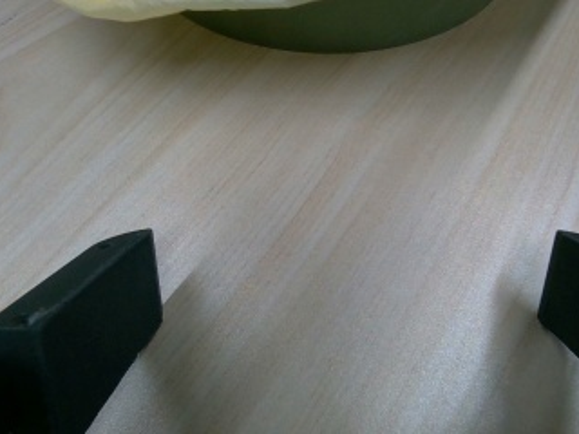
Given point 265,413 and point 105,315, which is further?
point 265,413

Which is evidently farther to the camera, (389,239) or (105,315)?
(389,239)

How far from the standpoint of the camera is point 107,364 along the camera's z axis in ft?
0.222

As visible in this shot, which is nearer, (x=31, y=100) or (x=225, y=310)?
(x=225, y=310)

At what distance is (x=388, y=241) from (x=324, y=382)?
0.040 metres

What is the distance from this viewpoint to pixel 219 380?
92mm

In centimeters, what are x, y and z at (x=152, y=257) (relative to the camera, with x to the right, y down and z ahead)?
(-2.8, 0.8, 8.3)

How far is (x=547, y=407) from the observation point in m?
0.085

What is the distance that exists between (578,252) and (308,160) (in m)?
0.072

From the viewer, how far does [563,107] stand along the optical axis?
0.123 meters

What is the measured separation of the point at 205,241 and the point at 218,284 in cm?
1.3

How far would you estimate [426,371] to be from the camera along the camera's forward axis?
0.296 feet

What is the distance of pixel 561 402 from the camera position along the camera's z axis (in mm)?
85

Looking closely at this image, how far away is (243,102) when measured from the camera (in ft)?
0.427

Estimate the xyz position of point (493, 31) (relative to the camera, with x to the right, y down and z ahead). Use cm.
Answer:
(7.6, -6.9, 14.0)

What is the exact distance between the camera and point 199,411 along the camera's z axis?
90mm

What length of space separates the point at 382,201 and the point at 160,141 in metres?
0.070
